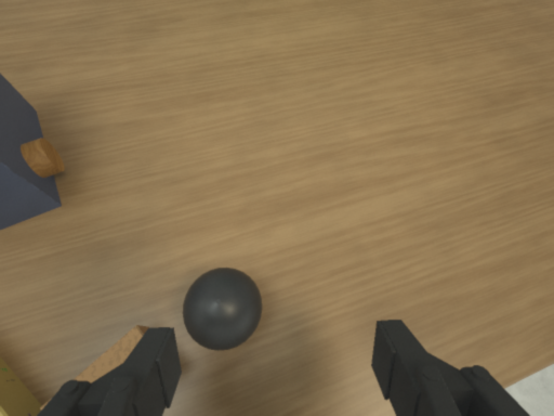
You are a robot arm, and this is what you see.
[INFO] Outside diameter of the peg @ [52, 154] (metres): 0.024
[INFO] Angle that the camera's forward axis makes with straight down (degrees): 27
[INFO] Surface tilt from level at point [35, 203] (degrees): 90
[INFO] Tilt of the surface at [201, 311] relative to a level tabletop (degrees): 25
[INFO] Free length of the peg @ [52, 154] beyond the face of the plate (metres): 0.012
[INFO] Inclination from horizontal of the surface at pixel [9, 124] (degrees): 90
